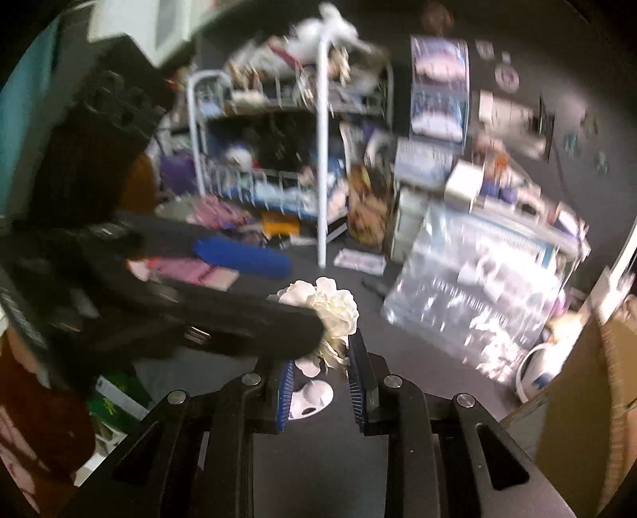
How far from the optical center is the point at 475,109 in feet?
1.037

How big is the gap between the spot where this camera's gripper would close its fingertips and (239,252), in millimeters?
64

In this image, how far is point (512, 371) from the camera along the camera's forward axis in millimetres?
218

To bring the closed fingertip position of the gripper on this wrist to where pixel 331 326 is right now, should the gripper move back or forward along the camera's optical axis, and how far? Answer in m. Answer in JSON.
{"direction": "back", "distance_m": 0.028}

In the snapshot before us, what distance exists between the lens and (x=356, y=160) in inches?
15.27

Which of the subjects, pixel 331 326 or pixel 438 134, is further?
pixel 438 134

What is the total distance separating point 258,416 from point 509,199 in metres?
0.369

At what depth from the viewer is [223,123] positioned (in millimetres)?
483

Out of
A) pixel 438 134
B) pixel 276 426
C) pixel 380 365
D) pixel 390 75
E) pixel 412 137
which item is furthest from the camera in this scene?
pixel 390 75

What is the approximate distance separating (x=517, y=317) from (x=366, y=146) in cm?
35.5

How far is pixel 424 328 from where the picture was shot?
28.7 centimetres

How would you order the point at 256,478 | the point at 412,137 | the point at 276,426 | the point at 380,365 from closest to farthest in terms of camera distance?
1. the point at 276,426
2. the point at 380,365
3. the point at 256,478
4. the point at 412,137

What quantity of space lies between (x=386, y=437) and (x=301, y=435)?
0.082 metres

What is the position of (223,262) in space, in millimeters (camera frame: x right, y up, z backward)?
(-52, 5, -128)

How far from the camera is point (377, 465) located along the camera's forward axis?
16.8cm

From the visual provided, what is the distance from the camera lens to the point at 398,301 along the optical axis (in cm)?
30.7

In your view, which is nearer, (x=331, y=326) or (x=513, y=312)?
(x=331, y=326)

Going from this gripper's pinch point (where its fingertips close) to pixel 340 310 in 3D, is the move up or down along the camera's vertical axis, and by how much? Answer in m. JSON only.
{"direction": "up", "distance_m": 0.019}

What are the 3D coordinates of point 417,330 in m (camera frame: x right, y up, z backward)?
(0.128, -0.076, -0.290)

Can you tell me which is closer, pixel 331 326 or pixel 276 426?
pixel 276 426

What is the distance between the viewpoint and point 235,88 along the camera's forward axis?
1.046 ft

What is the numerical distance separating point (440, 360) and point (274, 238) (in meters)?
0.352

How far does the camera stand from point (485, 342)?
0.250 m

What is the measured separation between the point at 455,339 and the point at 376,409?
25.4 cm

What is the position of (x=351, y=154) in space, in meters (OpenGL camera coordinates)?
(0.061, 0.212, -0.406)

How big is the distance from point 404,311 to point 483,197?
0.635 feet

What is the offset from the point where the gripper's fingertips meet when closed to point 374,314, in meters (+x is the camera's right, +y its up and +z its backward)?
(0.076, -0.021, -0.194)
